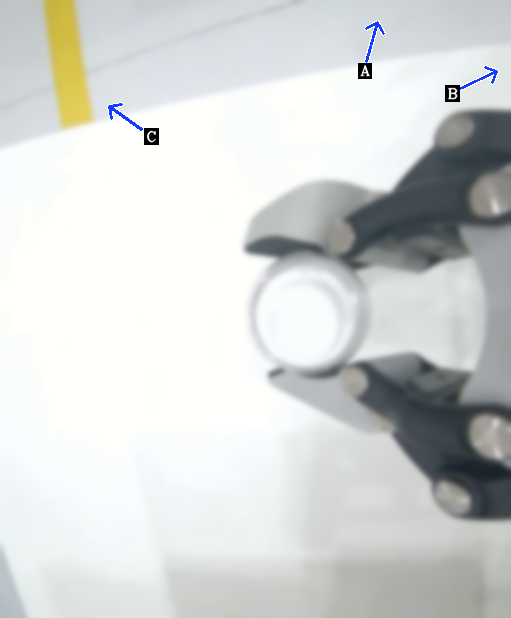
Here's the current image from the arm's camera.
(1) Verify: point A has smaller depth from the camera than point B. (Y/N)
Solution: N
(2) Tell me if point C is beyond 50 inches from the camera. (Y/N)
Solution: N
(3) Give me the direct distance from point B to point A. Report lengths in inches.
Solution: 27.8 inches
